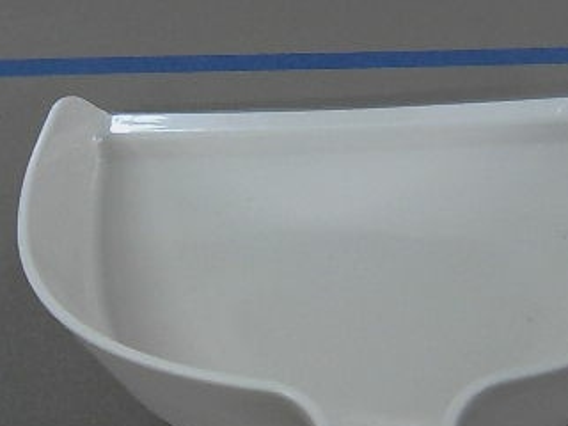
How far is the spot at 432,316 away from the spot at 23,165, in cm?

roughly 18.2 cm

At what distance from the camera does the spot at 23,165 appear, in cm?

roughly 35.3 cm

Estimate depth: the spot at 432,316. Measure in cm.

roughly 29.0 cm

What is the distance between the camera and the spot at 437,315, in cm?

roughly 29.0 cm

